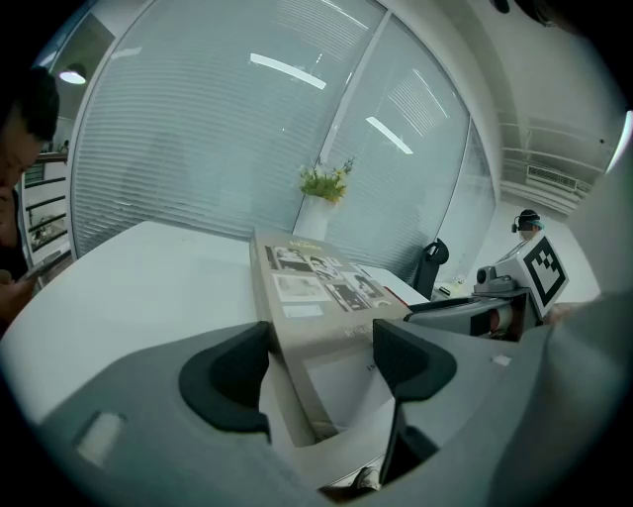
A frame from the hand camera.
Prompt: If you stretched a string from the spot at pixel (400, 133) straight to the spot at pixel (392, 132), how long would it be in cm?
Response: around 5.7 cm

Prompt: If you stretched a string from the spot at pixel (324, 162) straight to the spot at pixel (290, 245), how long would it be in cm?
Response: around 48.1 cm

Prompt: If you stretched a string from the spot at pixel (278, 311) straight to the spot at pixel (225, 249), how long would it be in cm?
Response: around 41.4 cm

